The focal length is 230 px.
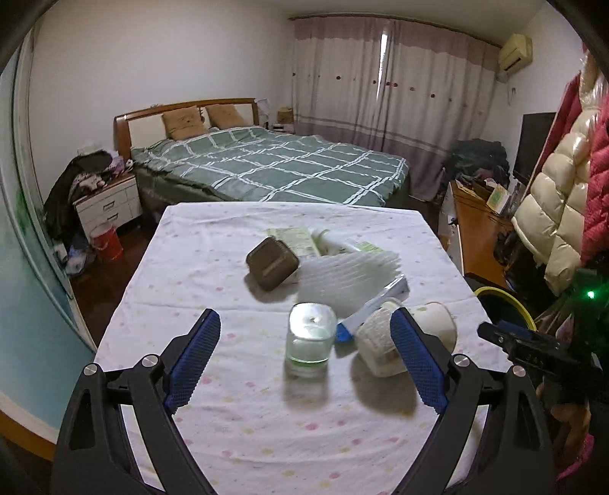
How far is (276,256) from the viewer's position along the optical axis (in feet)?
1.094

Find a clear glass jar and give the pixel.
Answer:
(310,335)

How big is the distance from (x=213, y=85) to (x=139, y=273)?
2.758 meters

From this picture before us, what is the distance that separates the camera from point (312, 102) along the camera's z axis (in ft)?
9.653

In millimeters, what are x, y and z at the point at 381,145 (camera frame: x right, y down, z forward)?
(1060, -1411, 2792)

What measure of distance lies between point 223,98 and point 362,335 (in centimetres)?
305.6

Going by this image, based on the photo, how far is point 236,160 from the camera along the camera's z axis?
1531mm

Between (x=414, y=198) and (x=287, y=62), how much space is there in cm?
281.6

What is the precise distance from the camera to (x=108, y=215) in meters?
1.382

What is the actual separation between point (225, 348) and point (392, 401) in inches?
8.12

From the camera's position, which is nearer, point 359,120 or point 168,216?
point 168,216

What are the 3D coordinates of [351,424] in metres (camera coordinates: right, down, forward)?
(0.052, 0.181, 0.191)

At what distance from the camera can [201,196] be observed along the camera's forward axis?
1.176 m

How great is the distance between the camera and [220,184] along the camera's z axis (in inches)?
45.75

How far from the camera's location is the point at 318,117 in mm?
3017

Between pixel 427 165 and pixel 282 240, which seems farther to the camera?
pixel 427 165

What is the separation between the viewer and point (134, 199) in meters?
1.565

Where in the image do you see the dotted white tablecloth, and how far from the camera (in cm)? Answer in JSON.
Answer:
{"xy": [213, 267], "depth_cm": 37.2}

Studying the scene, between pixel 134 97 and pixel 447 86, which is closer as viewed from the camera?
pixel 134 97
